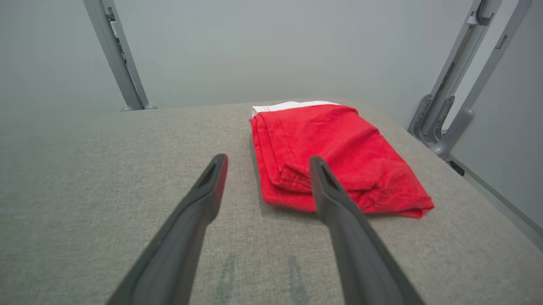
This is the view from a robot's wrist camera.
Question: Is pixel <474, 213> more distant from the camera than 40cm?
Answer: no

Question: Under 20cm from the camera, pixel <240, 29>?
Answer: no

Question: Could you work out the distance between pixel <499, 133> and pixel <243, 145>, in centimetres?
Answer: I'd say 74.5cm.

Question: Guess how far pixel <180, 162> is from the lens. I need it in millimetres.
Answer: About 234mm.

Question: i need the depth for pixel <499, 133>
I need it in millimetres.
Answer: It's roughly 549mm from the lens.

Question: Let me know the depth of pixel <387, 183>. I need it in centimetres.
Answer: I'd estimate 18.2cm.

